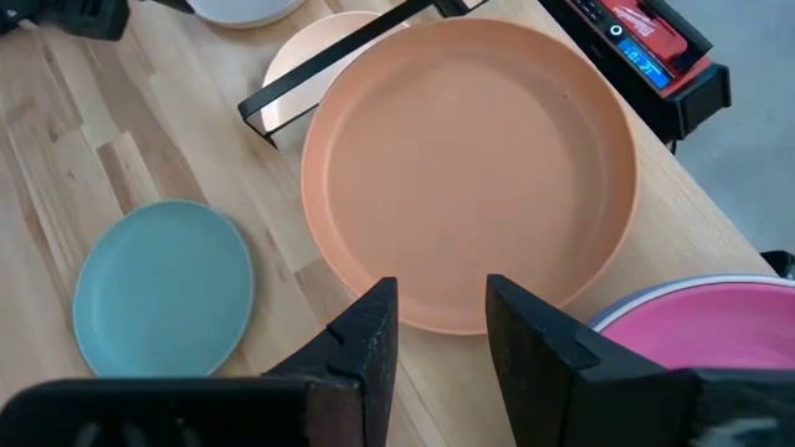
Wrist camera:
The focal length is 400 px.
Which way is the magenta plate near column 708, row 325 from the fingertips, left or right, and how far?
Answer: right by 14 cm
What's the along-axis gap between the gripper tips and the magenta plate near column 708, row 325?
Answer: approximately 7 cm
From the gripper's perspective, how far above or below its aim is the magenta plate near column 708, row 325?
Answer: down by 6 cm
